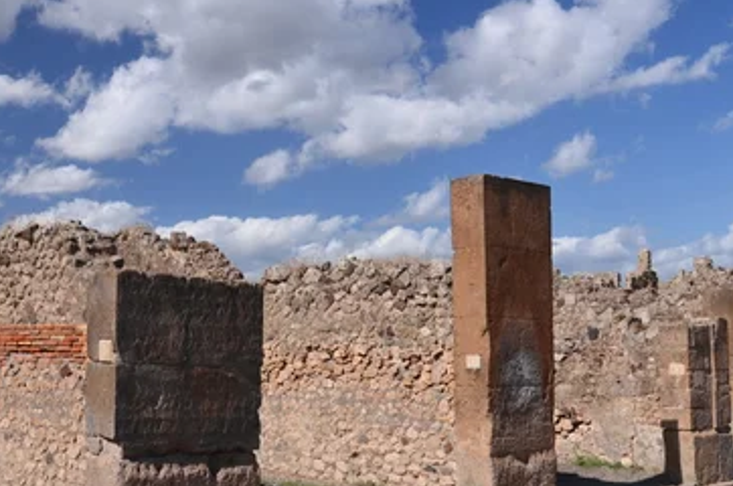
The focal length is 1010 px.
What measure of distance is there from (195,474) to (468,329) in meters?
3.24

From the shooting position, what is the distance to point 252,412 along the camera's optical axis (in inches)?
277

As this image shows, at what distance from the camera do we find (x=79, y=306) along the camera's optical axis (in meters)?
9.07

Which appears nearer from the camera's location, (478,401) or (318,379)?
(478,401)

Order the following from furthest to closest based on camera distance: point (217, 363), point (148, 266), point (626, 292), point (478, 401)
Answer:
point (626, 292) > point (148, 266) > point (478, 401) > point (217, 363)

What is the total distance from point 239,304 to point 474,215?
2.79 m

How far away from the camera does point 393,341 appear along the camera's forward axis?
36.8 ft

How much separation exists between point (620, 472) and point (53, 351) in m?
7.50

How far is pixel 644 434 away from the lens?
13.3m

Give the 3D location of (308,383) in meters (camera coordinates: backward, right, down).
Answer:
(-12.22, -0.70, 1.72)

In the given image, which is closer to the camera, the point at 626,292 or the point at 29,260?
the point at 29,260

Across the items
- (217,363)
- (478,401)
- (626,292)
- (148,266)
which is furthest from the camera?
(626,292)

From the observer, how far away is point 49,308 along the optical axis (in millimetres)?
9515

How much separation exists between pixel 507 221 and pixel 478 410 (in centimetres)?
170

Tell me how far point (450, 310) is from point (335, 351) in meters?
1.84

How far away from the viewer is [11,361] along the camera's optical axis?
32.6 ft

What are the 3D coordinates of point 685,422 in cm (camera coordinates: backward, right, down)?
(-1152, 357, 202)

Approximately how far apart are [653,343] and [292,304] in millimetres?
4761

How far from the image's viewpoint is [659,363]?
1228 centimetres

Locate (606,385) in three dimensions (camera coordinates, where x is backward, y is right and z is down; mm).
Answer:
(-13889, 3250, 1946)

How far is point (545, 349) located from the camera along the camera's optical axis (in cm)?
937

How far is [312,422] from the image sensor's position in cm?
1212

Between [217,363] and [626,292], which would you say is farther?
[626,292]
